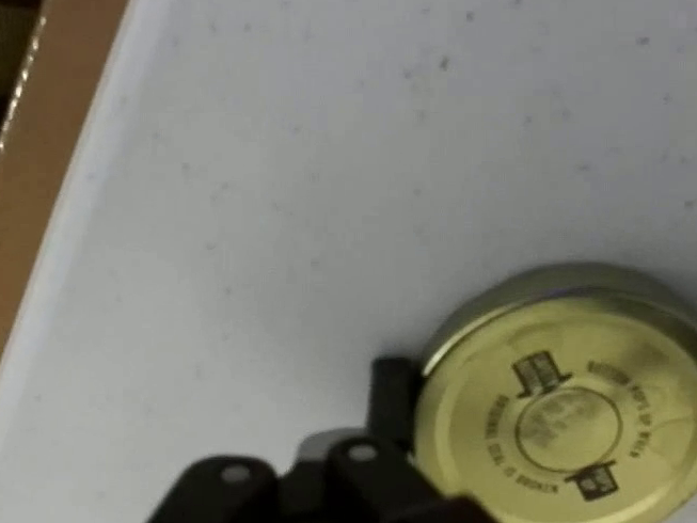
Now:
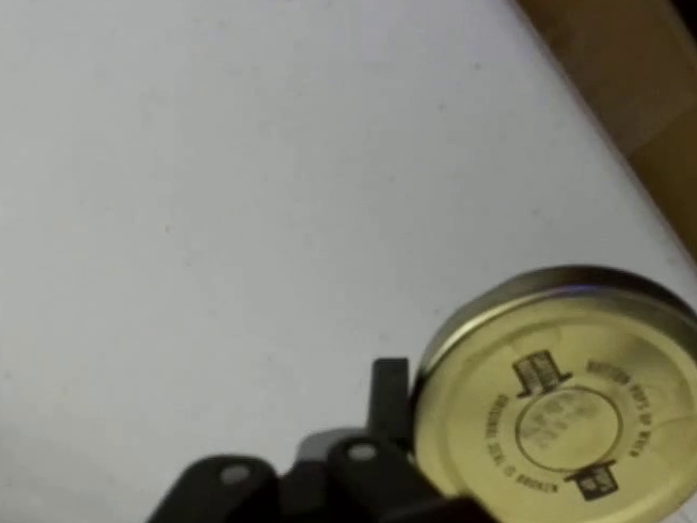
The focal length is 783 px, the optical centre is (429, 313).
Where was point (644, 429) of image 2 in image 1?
moved
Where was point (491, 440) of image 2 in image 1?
moved
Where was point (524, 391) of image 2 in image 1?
moved
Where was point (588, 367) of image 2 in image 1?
moved
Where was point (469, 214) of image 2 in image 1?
out of view
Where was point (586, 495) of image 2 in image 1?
moved
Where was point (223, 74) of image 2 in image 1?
[561, 193]
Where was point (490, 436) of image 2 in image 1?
moved
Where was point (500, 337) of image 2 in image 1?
moved
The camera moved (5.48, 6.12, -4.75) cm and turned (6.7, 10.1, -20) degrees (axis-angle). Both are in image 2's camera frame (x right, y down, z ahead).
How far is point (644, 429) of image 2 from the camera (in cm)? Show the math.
Same point in image 1: it moved, so can't triangulate
Depth ≈ 16.0 cm
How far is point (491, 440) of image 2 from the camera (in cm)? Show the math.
Same point in image 1: it moved, so can't triangulate
Depth ≈ 16.1 cm
